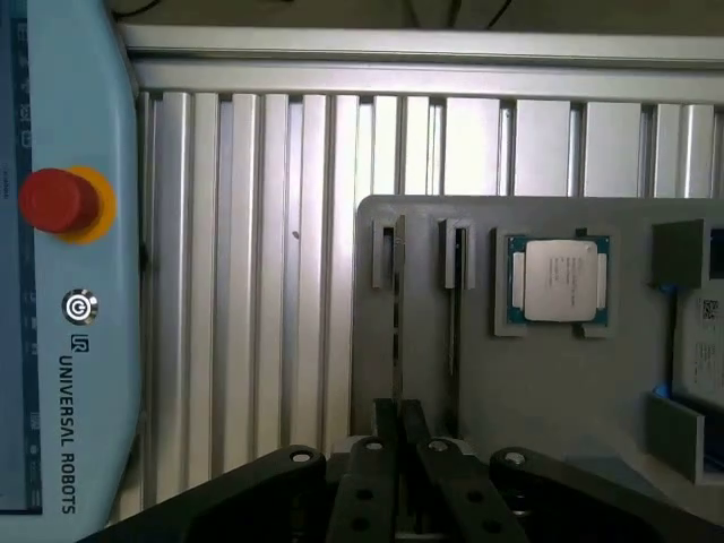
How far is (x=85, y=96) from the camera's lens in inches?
8.36

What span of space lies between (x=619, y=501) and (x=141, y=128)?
10.91 inches

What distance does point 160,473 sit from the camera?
0.845ft

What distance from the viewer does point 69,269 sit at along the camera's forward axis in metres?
0.215

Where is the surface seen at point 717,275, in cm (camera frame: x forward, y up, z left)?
(20.8, 0.1, -16.8)

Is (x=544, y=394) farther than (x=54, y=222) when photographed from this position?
Yes

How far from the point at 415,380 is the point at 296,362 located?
68 mm

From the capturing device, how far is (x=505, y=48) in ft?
0.814

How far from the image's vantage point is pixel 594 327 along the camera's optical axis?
0.762 feet

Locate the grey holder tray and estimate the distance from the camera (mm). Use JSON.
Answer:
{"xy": [532, 385], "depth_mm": 243}

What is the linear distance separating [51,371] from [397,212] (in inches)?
7.61

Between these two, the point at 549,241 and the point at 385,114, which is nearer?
the point at 549,241

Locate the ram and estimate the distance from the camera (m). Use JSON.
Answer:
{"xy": [396, 327], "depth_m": 0.245}

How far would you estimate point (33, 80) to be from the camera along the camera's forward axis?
8.40 inches

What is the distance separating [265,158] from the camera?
0.837ft

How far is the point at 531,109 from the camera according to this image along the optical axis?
0.818 feet

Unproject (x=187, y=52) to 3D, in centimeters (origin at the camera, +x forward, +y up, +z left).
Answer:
(25.3, 12.9, 10.0)

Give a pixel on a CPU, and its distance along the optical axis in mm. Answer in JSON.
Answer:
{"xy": [559, 282], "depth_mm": 229}

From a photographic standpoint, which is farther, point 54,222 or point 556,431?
point 556,431

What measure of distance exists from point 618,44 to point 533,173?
0.086m

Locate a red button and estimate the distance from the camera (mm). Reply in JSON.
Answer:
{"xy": [55, 200], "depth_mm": 194}
